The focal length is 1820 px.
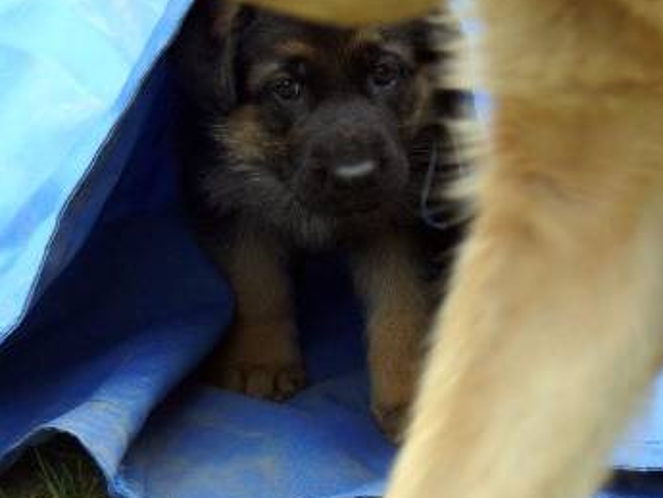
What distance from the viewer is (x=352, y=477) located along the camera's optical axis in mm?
3471

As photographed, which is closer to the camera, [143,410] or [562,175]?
[562,175]

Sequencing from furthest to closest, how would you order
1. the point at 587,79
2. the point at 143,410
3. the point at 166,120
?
the point at 166,120
the point at 143,410
the point at 587,79

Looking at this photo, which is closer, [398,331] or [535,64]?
[535,64]

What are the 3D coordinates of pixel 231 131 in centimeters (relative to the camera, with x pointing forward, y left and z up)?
(396, 22, 26)

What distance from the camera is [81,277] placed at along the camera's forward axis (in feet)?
13.2

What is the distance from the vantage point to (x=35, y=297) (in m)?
3.36

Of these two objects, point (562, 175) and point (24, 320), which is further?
point (24, 320)

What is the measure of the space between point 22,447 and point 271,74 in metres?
1.02

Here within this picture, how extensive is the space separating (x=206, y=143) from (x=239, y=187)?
0.64 ft

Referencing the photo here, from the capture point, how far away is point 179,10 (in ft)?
11.8

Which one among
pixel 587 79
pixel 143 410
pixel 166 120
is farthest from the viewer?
pixel 166 120

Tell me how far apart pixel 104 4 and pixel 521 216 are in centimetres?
276

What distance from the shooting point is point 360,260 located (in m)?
3.92

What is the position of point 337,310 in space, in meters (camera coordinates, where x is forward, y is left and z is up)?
(4.43, -0.01, -0.15)

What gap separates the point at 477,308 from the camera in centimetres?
196

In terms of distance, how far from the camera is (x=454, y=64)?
227cm

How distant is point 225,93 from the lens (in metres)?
3.96

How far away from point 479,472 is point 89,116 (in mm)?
2369

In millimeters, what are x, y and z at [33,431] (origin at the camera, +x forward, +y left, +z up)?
(3367, 555, -340)

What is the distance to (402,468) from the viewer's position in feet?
6.32

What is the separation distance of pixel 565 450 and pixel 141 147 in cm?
252

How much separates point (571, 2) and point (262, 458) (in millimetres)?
1872
